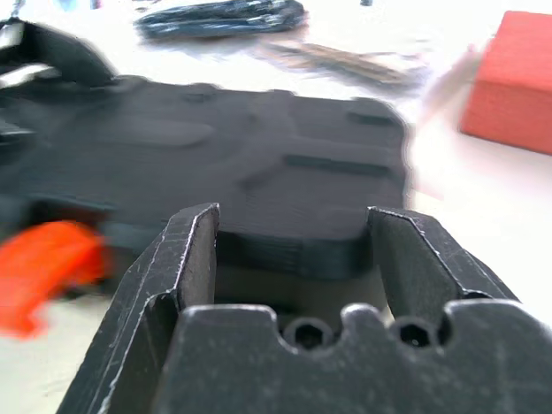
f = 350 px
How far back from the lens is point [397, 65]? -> 331 millimeters, roughly.
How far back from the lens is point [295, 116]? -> 155 millimeters, roughly.
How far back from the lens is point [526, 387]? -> 38 millimeters, roughly.
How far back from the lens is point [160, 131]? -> 144 millimeters, roughly.
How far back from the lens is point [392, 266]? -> 84 millimeters, roughly.
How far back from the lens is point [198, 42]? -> 466 millimeters, roughly.
